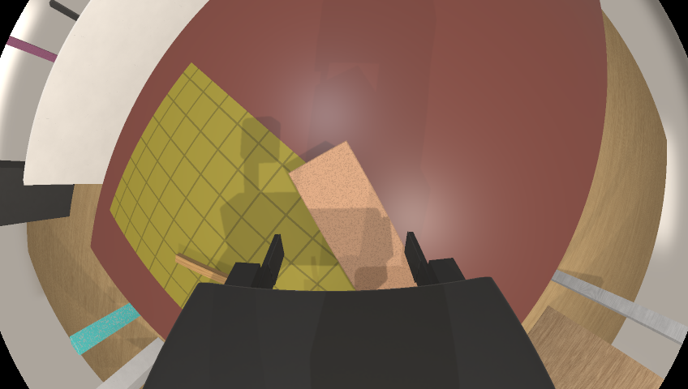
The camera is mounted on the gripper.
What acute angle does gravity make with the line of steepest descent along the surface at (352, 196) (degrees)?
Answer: 90
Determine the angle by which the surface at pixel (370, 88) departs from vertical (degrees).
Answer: 90
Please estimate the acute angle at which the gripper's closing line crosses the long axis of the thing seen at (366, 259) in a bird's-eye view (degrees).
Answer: 62
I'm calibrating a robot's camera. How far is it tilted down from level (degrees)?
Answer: 88
